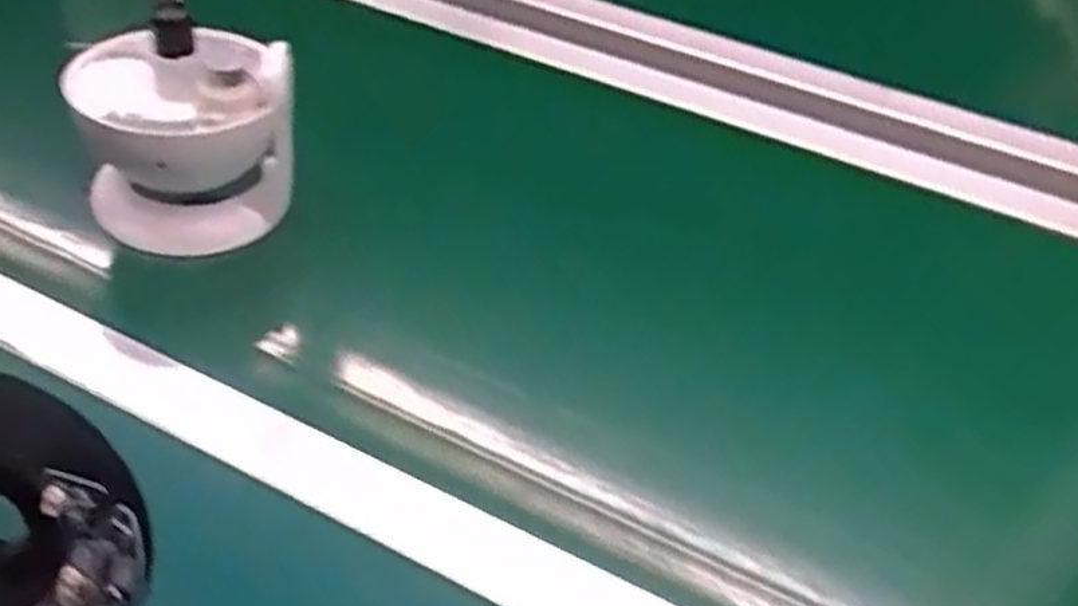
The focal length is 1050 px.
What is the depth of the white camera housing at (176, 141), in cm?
60.5
